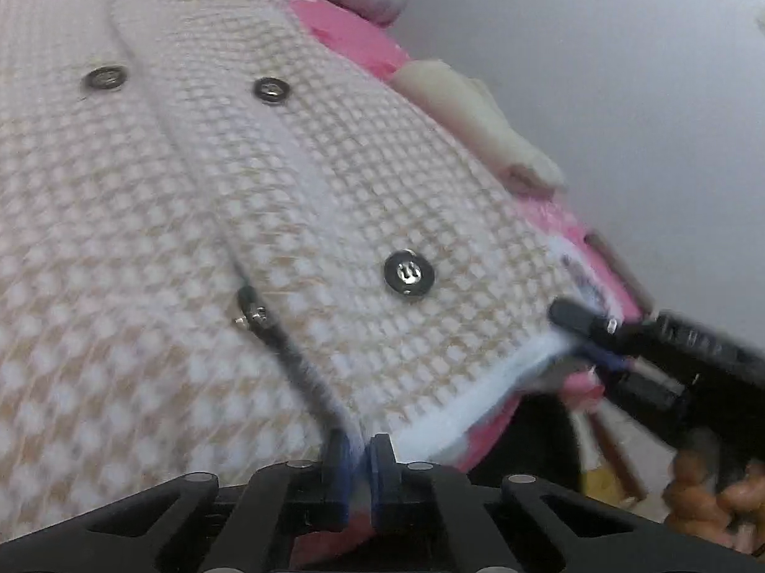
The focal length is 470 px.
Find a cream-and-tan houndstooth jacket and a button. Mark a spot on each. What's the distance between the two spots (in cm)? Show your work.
Cream-and-tan houndstooth jacket: at (64, 240), depth ≈ 13.5 cm
Button: at (408, 274), depth ≈ 22.8 cm
Gap in the image plane ≈ 12.6 cm
Depth gap = 22.8 - 13.5 = 9.3 cm
Total distance = √(gap in the image plane² + depth gap²) = √(12.6² + 9.3²) = 15.7 cm
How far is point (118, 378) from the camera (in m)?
0.122
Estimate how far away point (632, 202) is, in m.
1.198
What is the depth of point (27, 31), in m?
0.185
